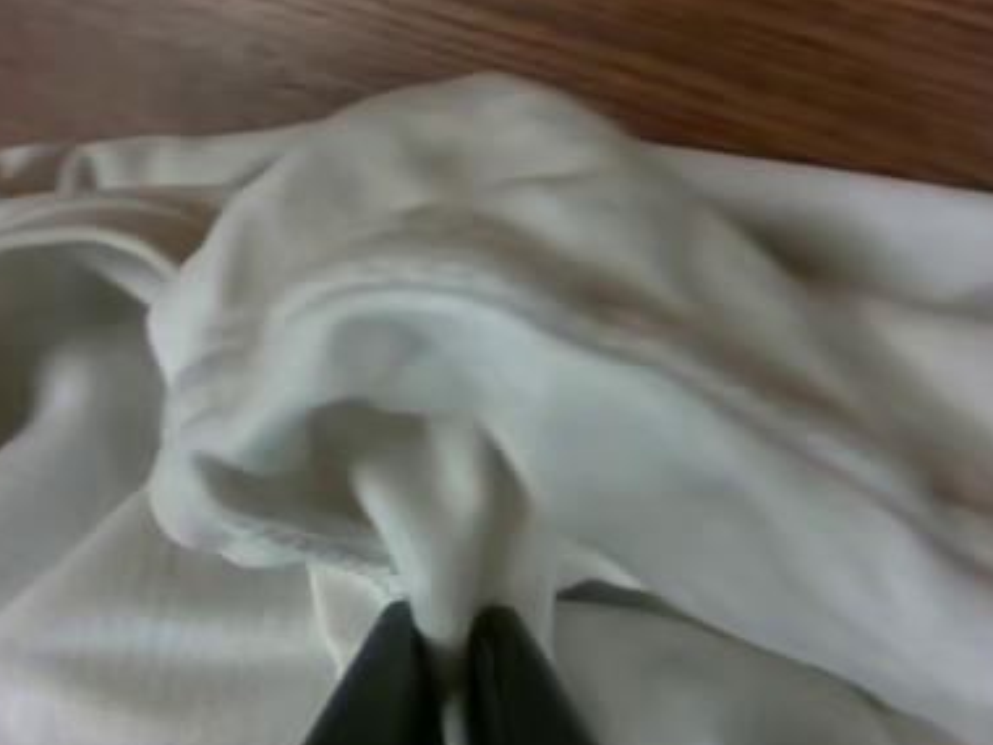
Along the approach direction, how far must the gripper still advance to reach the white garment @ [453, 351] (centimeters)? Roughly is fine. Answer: 2 cm
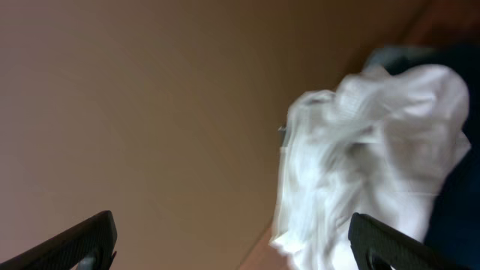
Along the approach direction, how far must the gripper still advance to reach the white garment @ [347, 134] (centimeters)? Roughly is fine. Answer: 12 cm
